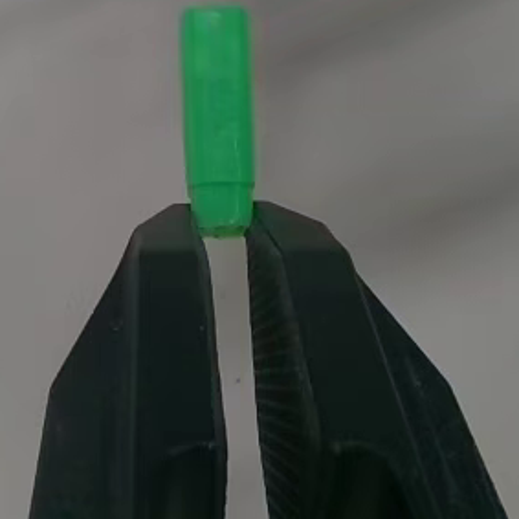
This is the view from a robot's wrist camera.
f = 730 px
How long is the green cap at pixel (215, 33), measured along its longest visible side? Measure in cm. Round it. Leave out the unit.
Answer: 3
distance camera the green cap at pixel (215, 33)
Measure in cm. Round it. Leave out the unit.
Answer: 10
